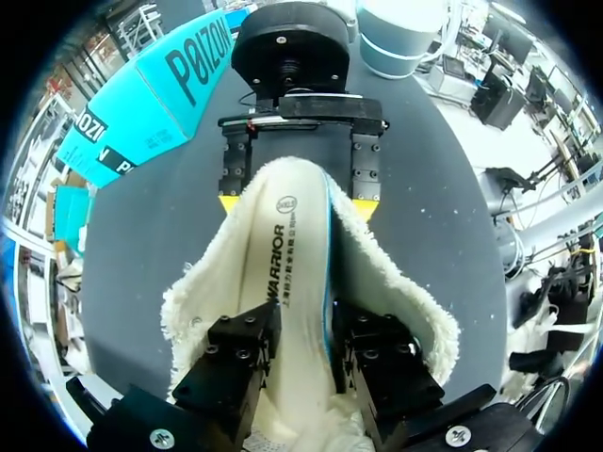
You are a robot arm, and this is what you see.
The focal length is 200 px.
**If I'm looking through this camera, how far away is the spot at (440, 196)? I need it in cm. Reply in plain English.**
Its depth is about 18.0 centimeters.

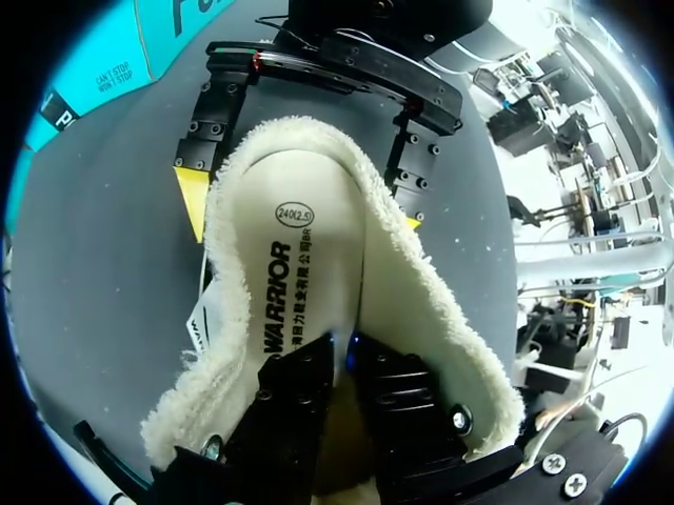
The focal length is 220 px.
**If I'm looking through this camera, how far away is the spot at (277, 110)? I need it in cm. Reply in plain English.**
Its depth is about 12.5 centimeters.

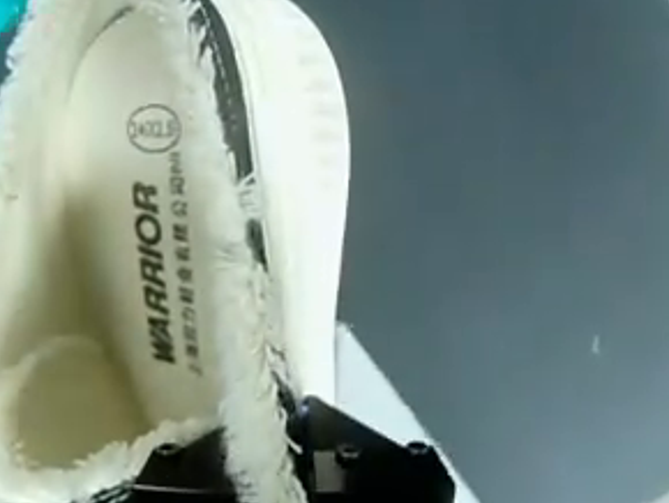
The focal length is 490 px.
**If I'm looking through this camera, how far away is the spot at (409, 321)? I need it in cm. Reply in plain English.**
Its depth is about 37.0 centimeters.

